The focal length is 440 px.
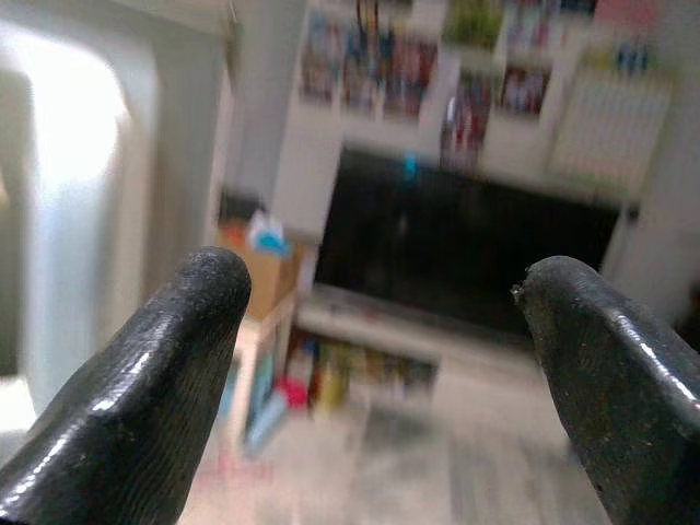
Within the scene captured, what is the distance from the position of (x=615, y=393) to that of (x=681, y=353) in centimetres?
1.1

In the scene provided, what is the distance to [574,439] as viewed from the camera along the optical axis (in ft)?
0.267

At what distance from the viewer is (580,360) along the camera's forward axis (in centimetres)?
7.7

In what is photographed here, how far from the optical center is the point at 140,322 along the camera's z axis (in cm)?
6.8

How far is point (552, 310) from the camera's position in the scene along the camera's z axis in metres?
0.086

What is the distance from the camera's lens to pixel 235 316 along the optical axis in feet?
0.293

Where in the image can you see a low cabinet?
[372,360]

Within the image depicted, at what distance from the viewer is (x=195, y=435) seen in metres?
0.076

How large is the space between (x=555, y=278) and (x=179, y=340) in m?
0.070

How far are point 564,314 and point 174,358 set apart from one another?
0.068 metres

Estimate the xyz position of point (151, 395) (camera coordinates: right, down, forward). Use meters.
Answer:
(-0.027, 0.019, 0.060)

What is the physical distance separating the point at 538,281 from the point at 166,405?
73 millimetres

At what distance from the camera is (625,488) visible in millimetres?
67

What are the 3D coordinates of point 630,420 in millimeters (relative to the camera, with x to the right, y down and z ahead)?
(42, 24, 65)

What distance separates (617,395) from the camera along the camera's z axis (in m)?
0.068

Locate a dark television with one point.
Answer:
(459,251)
